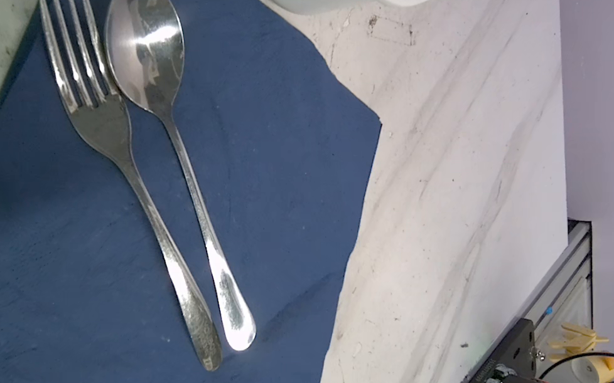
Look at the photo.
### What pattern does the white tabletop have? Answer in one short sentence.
It has a marble-like pattern of grey diagonal veins.

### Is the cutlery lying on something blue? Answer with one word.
Yes

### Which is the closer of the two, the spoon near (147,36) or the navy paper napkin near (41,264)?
The navy paper napkin.

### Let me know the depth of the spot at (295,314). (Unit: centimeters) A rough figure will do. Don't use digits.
Twenty-four centimetres.

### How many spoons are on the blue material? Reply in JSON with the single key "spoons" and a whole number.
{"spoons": 1}

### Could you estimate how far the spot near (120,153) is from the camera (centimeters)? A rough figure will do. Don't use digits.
Sixteen centimetres.

